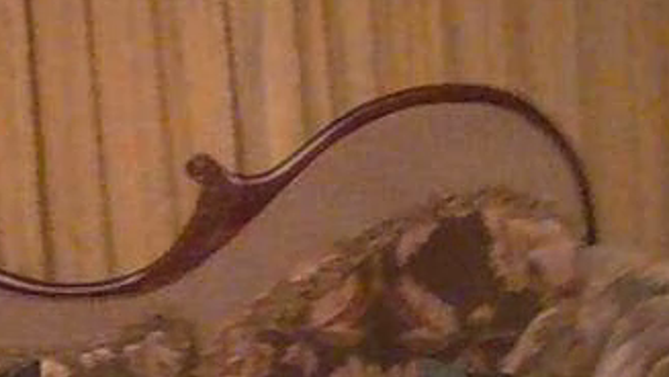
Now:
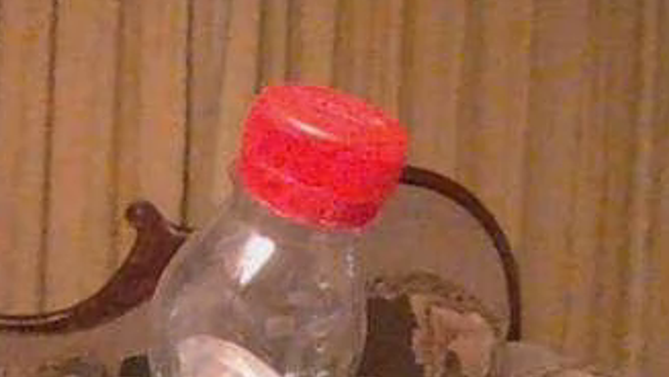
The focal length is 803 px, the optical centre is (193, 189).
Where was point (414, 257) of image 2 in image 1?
[480, 173]
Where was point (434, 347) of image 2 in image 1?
[514, 257]
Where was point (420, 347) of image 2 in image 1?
[499, 260]
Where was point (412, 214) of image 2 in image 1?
[471, 131]
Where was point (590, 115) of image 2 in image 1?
[641, 10]
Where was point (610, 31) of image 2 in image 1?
out of view
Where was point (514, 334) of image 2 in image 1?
[592, 238]
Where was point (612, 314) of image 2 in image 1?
out of view
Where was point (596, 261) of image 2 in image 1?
[664, 157]
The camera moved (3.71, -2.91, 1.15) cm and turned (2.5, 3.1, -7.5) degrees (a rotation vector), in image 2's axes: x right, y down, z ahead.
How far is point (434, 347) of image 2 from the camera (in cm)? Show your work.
In image 1: (514, 257)
Lens distortion: small
Corrected for the turn = (514, 257) rotated by (-2.5, -3.1, 7.5) degrees = (453, 329)
Disparity in x = 453 - 434 = 19 px
Pixels from centre = 453 - 193 = 260 px
Depth = (focal length * move right - pixels from centre * move ahead) / disparity = (803 * 3.71 - 260 * 1.15) / 19 = (2979.13 - 299) / 19 = 2680.13 / 19 = 141.1 cm
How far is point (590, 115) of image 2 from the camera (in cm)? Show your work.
In image 1: (641, 10)
Lens distortion: small
Corrected for the turn = (641, 10) rotated by (-2.5, -3.1, 7.5) degrees = (599, 106)
Disparity in x = 599 - 590 = 9 px, too small to triangulate
Estimated depth: about 220.7 cm
